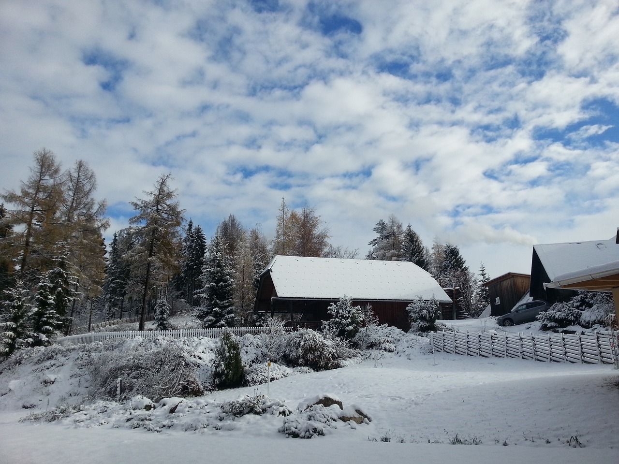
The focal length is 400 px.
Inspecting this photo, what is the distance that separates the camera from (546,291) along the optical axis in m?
26.4

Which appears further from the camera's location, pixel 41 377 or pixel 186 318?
pixel 186 318

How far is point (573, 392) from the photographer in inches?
367

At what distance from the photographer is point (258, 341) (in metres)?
19.8

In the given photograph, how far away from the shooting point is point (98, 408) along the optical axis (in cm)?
1158

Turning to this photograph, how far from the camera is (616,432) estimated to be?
6852mm

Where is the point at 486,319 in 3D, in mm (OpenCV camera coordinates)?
(14098, 7001, 31938)

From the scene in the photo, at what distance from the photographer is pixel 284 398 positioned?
44.3 ft

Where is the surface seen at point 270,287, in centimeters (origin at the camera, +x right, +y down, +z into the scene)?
(-287, 403, 2911)

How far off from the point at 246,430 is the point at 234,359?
859 cm

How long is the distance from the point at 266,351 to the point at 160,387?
236 inches

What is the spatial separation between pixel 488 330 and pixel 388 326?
271 inches

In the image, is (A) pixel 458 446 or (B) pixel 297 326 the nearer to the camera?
(A) pixel 458 446

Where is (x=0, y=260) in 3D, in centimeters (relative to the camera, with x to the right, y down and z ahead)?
(-1831, 170, 2370)

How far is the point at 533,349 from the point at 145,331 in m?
18.5

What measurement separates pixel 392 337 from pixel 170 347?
479 inches

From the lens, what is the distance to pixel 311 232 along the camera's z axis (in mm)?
43031

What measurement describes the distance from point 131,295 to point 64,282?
21.2 feet

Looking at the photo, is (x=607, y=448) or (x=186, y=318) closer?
(x=607, y=448)

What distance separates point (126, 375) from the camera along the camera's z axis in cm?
1552

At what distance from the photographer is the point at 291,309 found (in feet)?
82.2

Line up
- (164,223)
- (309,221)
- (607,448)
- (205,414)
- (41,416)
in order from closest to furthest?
1. (607,448)
2. (205,414)
3. (41,416)
4. (164,223)
5. (309,221)

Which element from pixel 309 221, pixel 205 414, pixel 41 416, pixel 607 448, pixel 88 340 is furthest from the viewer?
pixel 309 221
